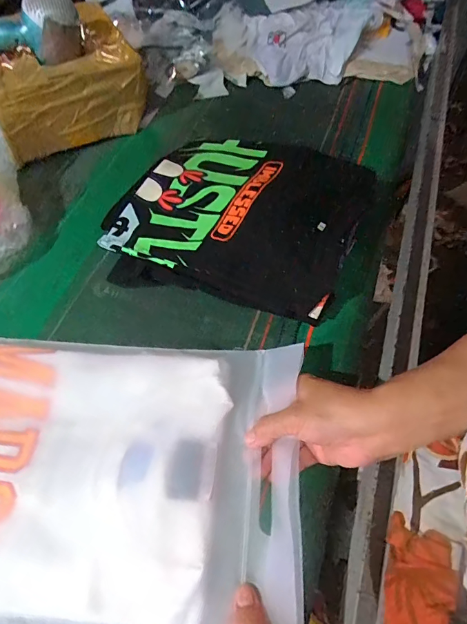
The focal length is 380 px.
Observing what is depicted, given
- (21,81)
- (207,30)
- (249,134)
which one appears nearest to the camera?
(21,81)

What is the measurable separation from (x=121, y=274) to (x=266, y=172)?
0.221m

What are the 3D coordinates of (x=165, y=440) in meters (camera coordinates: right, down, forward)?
(-0.061, 0.117, 0.351)

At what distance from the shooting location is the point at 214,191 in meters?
0.471

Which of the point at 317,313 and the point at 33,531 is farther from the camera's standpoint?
the point at 317,313

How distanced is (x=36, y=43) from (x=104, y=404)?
509mm

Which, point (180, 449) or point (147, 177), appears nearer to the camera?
point (180, 449)

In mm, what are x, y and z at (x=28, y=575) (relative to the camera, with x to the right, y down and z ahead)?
(-162, 208, 308)

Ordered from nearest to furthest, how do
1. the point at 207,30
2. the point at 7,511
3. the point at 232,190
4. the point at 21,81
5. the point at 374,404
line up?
1. the point at 374,404
2. the point at 7,511
3. the point at 232,190
4. the point at 21,81
5. the point at 207,30

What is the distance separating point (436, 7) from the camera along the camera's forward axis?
2.762 ft

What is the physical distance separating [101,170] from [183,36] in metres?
0.407

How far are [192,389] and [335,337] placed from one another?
0.164 m

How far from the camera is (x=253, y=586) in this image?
0.292m

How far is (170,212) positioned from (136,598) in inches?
14.83

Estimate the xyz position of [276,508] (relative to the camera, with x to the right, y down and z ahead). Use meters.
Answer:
(0.035, 0.159, 0.310)

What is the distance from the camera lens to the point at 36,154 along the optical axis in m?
0.583

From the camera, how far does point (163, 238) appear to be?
448 mm

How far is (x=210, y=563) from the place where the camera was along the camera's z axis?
11.67 inches

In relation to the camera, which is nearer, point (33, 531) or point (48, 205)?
point (33, 531)

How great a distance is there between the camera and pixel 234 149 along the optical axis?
0.520 metres

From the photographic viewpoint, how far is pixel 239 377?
0.379 metres

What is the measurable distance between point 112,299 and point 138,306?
3.6 cm

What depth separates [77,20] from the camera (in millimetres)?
539
